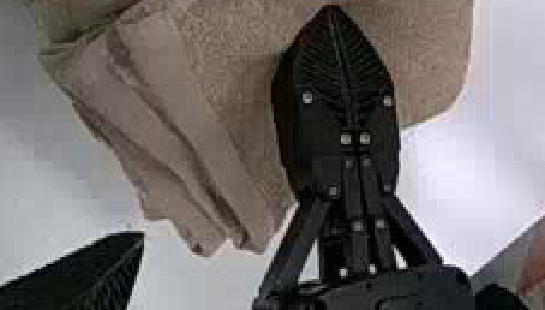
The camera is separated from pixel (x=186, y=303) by 15.7 inches.
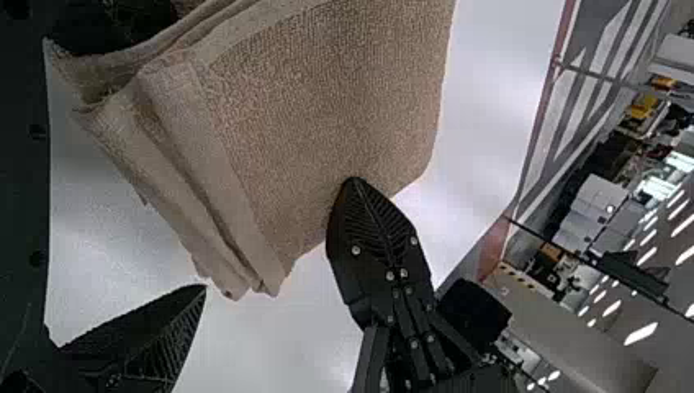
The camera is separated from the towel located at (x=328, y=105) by 7.8 inches.
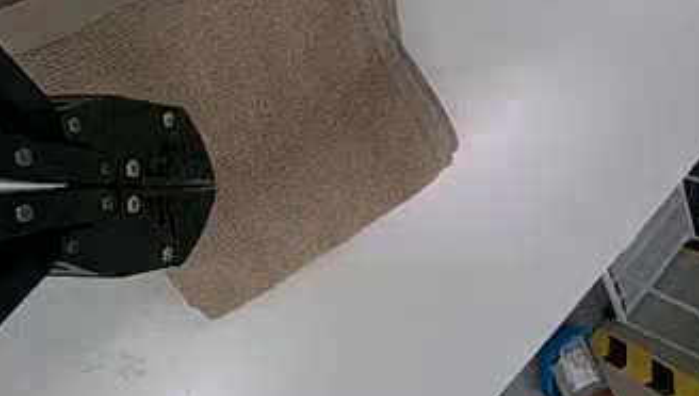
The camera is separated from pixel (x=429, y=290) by 14.4 inches.
